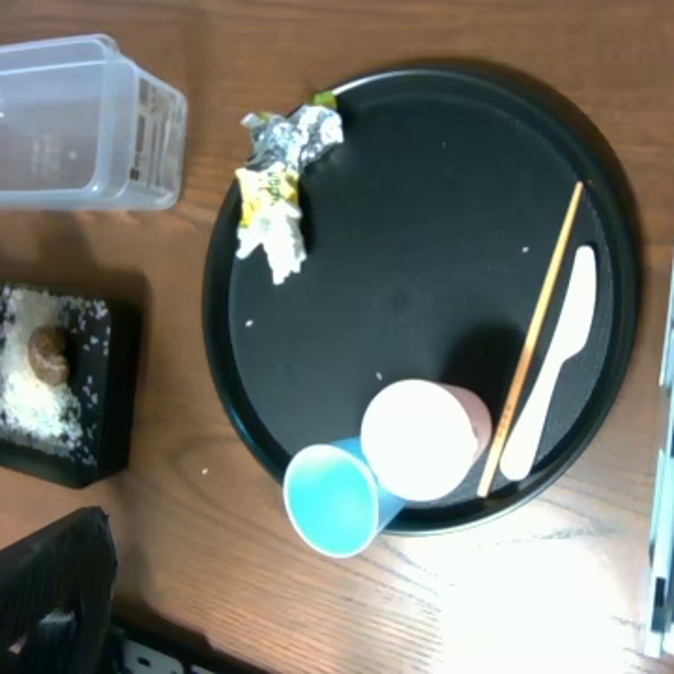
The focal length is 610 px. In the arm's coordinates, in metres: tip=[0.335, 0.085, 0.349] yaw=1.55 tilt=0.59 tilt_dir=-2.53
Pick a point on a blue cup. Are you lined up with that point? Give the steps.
Blue cup: pixel (341, 508)
Spot straight below the gripper: (607, 405)
Offset right in the image ≈ -0.175 m
Offset up in the image ≈ -0.074 m
Image right, in the arm's axes = (cos(yaw), sin(yaw)) = (cos(1.55), sin(1.55)) = (0.021, 1.000)
Image up, in the arm's axes = (-sin(yaw), cos(yaw)) = (-1.000, 0.021)
Move = offset right · image right + offset up · image up = -0.175 · (0.021, 1.000) + (-0.074) · (-1.000, 0.021) = (0.070, -0.177) m
Target = tip + move = (0.335, 0.085) + (0.070, -0.177) = (0.405, -0.092) m
Distance to move = √(0.070² + (-0.177)²) = 0.190 m
Lined up (within 0.02 m)? 0.190 ≥ 0.02, so no
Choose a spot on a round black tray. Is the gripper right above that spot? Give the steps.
Round black tray: pixel (433, 197)
Spot straight below the gripper: (607, 405)
Offset right in the image ≈ -0.131 m
Offset up in the image ≈ 0.157 m
Image right, in the arm's axes = (cos(yaw), sin(yaw)) = (cos(1.55), sin(1.55)) = (0.021, 1.000)
Image up, in the arm's axes = (-sin(yaw), cos(yaw)) = (-1.000, 0.021)
Move = offset right · image right + offset up · image up = -0.131 · (0.021, 1.000) + 0.157 · (-1.000, 0.021) = (-0.160, -0.128) m
Target = tip + move = (0.335, 0.085) + (-0.160, -0.128) = (0.175, -0.043) m
Distance to move = √((-0.160)² + (-0.128)²) = 0.205 m
Lined up (within 0.02 m)? 0.205 ≥ 0.02, so no
